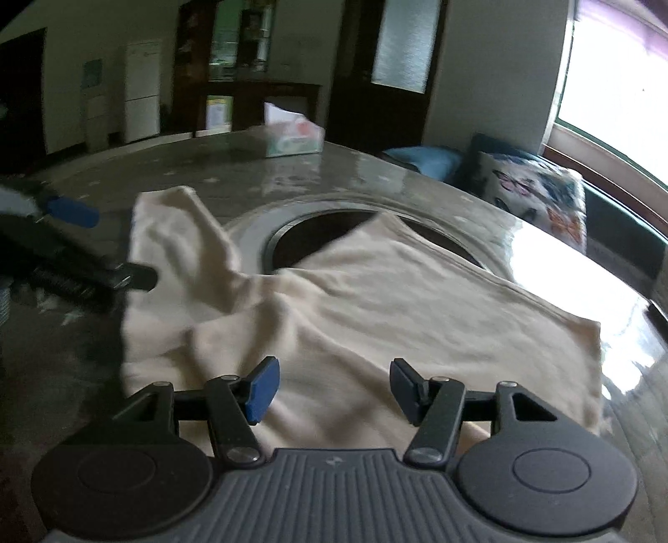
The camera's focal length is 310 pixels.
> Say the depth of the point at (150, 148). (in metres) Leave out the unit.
0.558
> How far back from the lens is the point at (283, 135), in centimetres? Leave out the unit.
51.2
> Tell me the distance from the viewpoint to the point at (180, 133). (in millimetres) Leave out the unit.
3573
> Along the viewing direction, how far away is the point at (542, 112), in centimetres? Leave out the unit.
130.5
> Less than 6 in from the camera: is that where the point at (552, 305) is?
No.
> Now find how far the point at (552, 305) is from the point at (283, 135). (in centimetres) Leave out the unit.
50.0
